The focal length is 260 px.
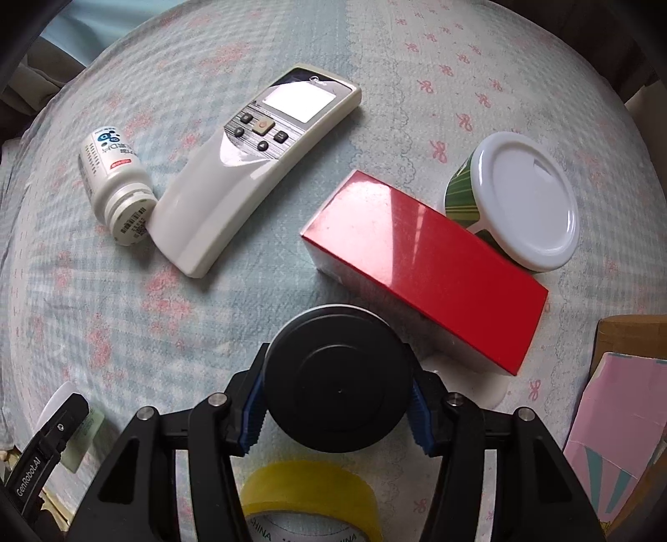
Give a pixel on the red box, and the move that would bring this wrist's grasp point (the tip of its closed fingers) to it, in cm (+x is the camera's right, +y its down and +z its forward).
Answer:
(425, 267), offset (3.2, -4.3, -4.0)

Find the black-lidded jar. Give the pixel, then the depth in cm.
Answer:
[339, 386], 7.4 cm

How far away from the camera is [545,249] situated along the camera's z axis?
0.266 feet

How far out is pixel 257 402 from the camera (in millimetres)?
80

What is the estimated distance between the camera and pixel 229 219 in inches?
4.78

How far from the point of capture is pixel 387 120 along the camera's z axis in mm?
137

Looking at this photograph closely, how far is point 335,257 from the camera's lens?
0.095 metres

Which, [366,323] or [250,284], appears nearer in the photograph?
[366,323]

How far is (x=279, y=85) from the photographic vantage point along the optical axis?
12.5 cm

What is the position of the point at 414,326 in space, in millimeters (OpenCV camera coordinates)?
(37, 19, 113)

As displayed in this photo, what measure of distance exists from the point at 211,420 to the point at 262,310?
0.076 meters

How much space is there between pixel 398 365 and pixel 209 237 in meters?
0.108

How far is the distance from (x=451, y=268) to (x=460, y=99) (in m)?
0.148

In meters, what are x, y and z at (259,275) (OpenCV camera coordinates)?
(-0.041, -0.005, 0.135)

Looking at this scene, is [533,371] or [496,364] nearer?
[496,364]

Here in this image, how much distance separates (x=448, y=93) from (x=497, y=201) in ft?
0.399

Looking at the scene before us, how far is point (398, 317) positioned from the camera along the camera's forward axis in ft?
0.381

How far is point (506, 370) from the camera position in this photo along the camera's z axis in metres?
0.076
